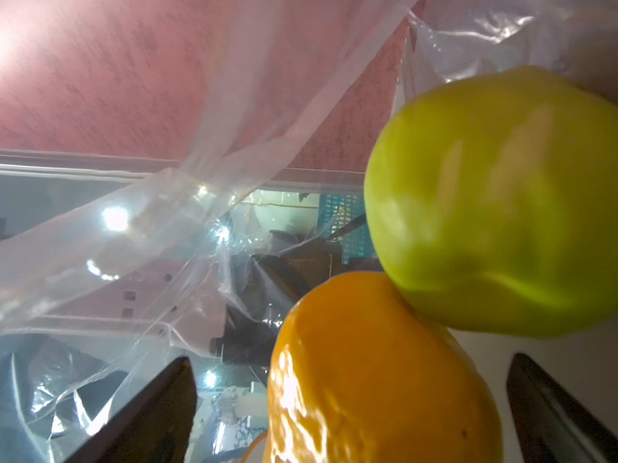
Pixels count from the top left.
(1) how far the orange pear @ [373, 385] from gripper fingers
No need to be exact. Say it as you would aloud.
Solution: Two centimetres
